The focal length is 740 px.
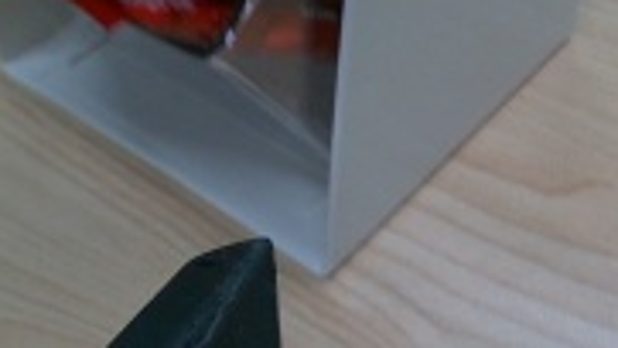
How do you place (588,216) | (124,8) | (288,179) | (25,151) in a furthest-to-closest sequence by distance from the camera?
(25,151) → (288,179) → (588,216) → (124,8)

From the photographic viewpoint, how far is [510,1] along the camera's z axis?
19.8 cm

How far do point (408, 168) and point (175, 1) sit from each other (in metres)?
0.085

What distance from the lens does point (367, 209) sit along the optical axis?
0.187 metres

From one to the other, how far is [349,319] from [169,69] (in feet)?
0.364

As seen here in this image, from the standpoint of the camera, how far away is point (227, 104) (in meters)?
0.239

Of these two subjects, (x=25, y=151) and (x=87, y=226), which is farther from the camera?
(x=25, y=151)

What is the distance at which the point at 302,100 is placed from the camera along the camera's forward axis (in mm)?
164

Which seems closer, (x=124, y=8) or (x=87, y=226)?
(x=124, y=8)

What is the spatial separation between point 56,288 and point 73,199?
0.031 meters

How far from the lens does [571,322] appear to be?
173 mm

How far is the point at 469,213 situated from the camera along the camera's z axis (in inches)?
7.88

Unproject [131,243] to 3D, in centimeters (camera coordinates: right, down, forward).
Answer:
(-4.6, 1.9, 20.7)

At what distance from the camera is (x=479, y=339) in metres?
0.173

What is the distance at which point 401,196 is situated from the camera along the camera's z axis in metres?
0.199

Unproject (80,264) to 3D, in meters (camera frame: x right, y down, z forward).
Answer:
(-0.058, 0.024, 0.204)

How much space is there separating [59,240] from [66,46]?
78mm

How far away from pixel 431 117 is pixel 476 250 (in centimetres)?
3.7

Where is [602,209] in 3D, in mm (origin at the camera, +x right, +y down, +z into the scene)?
(81, 9, 196)

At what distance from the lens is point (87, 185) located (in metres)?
0.224

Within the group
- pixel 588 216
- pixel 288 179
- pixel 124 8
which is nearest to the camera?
pixel 124 8

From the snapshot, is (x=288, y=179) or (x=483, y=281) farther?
(x=288, y=179)

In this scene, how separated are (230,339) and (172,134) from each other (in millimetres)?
153
